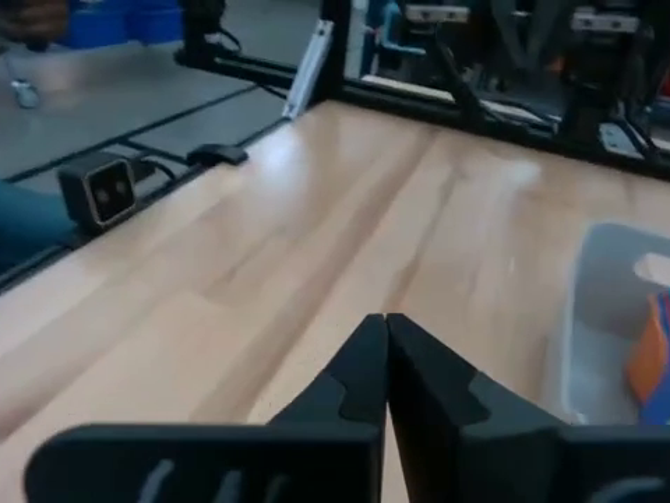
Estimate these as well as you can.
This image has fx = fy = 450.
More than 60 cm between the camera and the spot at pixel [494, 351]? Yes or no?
No.

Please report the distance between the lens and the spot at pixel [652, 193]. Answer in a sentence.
The spot at pixel [652, 193] sits about 51.7 cm away.

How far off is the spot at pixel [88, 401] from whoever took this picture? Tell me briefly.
Around 22.9 cm.

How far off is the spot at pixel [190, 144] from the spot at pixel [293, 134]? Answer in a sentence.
The distance is about 209.1 cm.

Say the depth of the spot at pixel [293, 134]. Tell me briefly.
About 55.8 cm.

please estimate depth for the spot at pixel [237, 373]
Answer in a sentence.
The depth is 25.3 cm.

